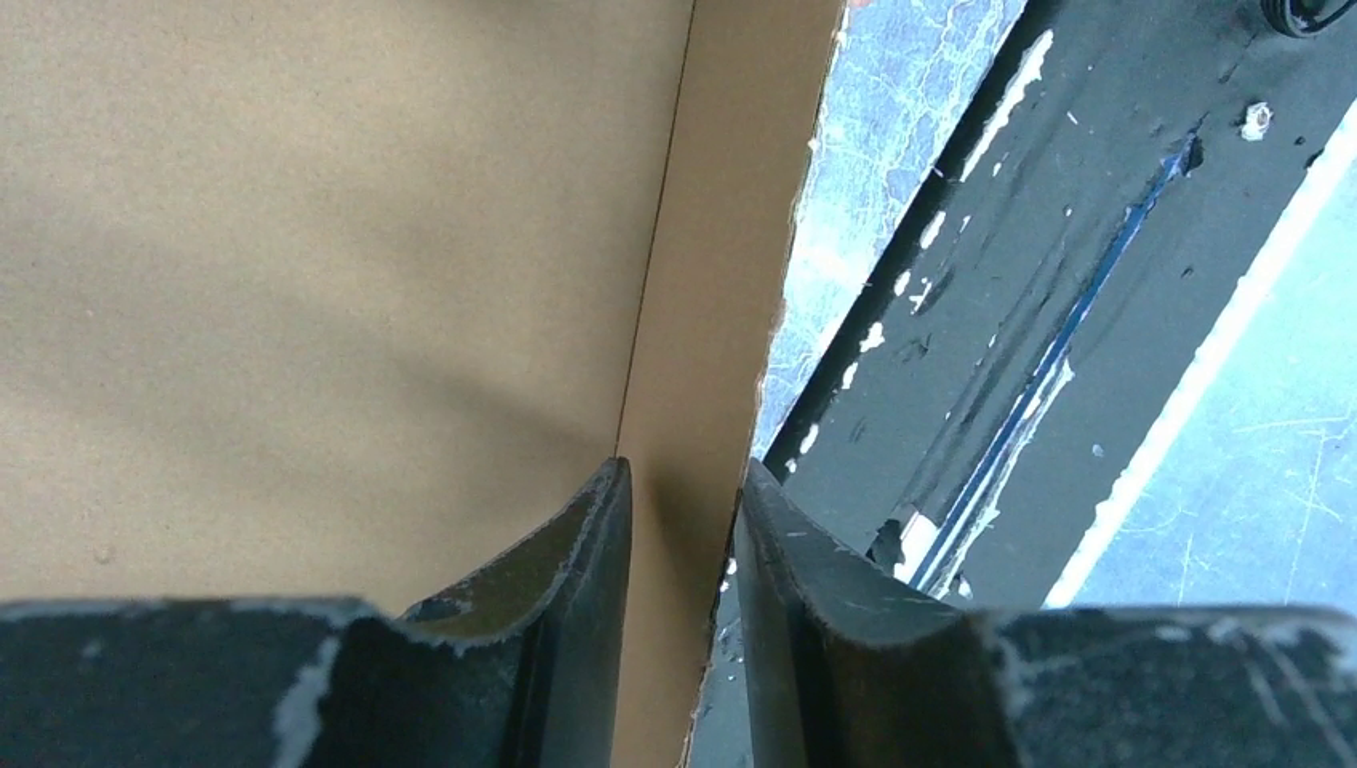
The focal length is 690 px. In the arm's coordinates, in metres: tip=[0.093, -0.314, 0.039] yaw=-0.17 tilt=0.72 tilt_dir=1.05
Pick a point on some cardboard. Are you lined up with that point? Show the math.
Cardboard: pixel (336, 340)
Spot straight below the gripper: (680, 472)
Offset right in the picture ≈ -0.070 m
Offset up in the picture ≈ 0.029 m
Picture right, in the arm's axes = (cos(yaw), sin(yaw)) = (cos(-0.17), sin(-0.17)) = (0.986, -0.169)
Picture up, in the arm's axes = (-sin(yaw), cos(yaw)) = (0.169, 0.986)
Move = offset right × picture right + offset up × picture up = -0.070 × (0.986, -0.169) + 0.029 × (0.169, 0.986) = (-0.064, 0.040) m
Target = tip + move = (0.093, -0.314) + (-0.064, 0.040) = (0.029, -0.274) m
Length of the move = √((-0.064)² + 0.040²) = 0.075 m
Lined up (within 0.02 m)? 0.075 ≥ 0.02, so no
